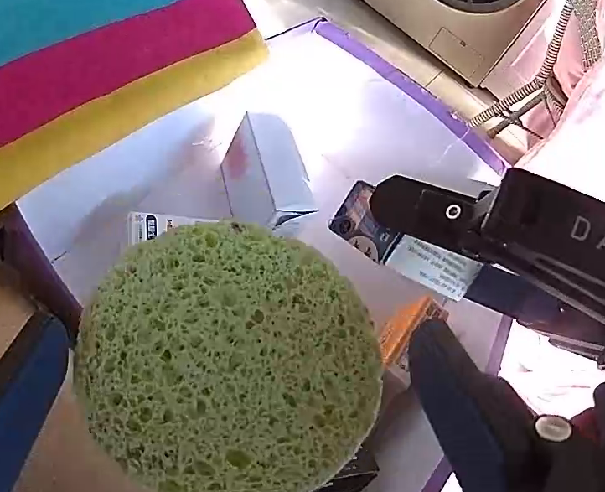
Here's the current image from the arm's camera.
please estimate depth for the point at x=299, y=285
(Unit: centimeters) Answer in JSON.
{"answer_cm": 11.3}
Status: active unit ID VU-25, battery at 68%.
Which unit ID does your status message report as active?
The active unit ID is VU-25.
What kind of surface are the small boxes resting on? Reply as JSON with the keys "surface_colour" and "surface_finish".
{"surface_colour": "white", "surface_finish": "smooth"}
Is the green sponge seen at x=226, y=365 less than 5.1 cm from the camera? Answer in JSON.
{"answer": false}
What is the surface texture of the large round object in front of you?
Porous, with many small holes
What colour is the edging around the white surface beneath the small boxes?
The edging is purple.
